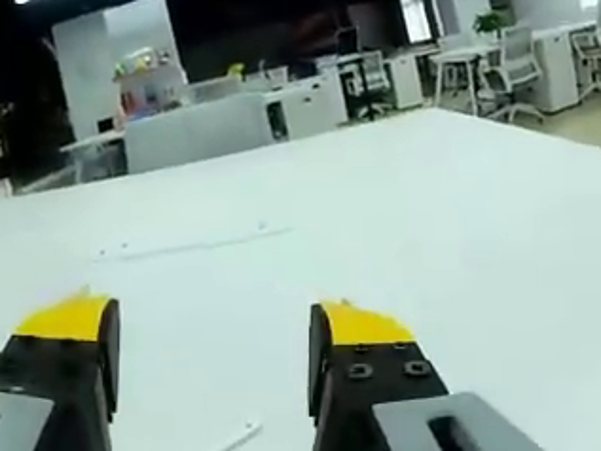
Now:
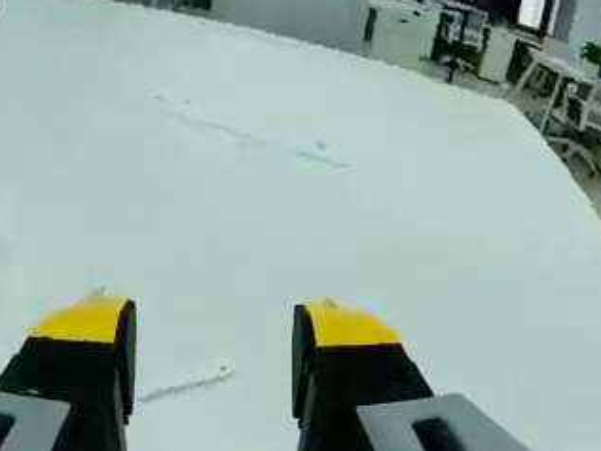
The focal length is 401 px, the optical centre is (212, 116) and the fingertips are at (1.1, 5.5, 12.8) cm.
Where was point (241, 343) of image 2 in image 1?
[254, 400]
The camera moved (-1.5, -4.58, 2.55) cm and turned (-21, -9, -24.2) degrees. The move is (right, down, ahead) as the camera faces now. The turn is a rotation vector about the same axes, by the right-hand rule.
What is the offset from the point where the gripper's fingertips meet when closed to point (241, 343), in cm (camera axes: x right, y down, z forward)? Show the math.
Match in image 1: (254, 400)
Lens distortion: too large to triangulate
Depth by eye ~ 22.4 cm
Right of the camera ~ 1.9 cm
Down from the camera ~ 14.5 cm
Offset = (right, down, depth) - fingertips = (1.9, 14.5, 22.4) - (1.1, 5.5, 12.8) = (0.8, 9.0, 9.6) cm
Would the fingertips close on that exact spot? no
